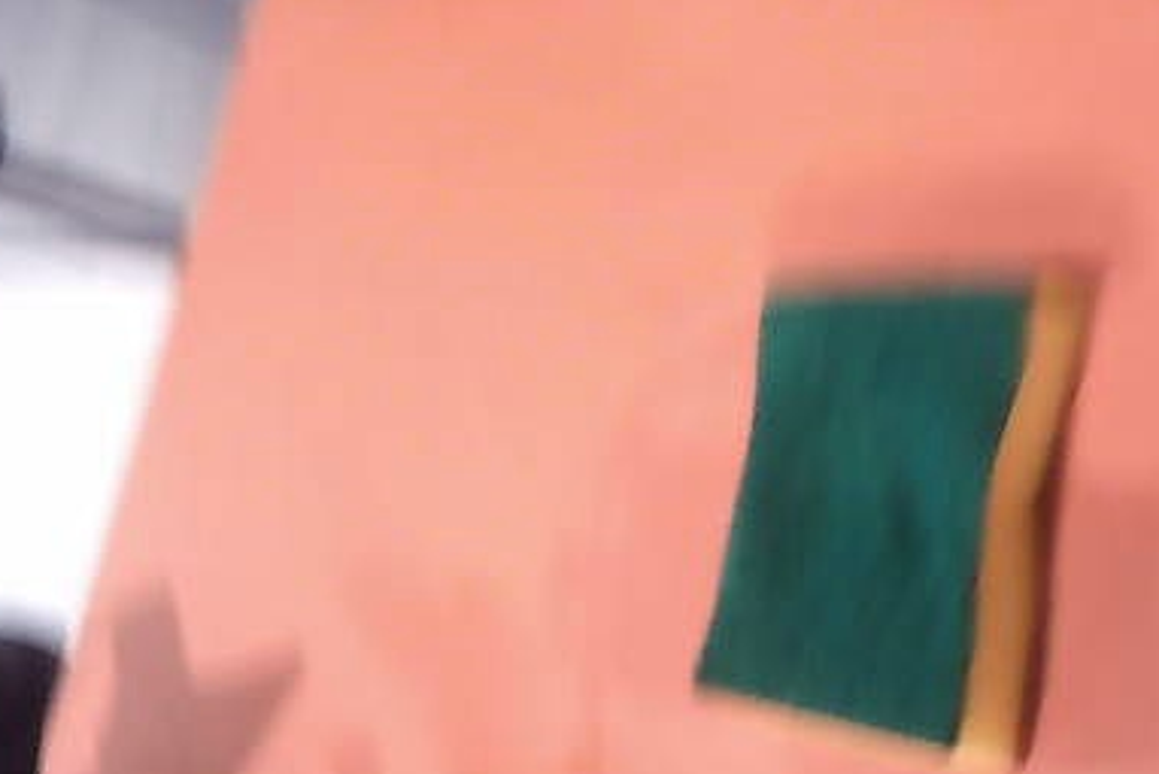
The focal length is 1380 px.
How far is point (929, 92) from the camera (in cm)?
35.7
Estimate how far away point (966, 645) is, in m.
0.280
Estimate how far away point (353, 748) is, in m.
0.444
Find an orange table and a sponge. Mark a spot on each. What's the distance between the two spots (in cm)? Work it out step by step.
Orange table: pixel (571, 159), depth ≈ 44.8 cm
Sponge: pixel (884, 520), depth ≈ 30.0 cm
Gap in the image plane ≈ 13.2 cm
Depth gap = 44.8 − 30.0 = 14.8 cm
Distance = √(gap in the image plane² + depth gap²) = √(13.2² + 14.8²) = 19.8 cm
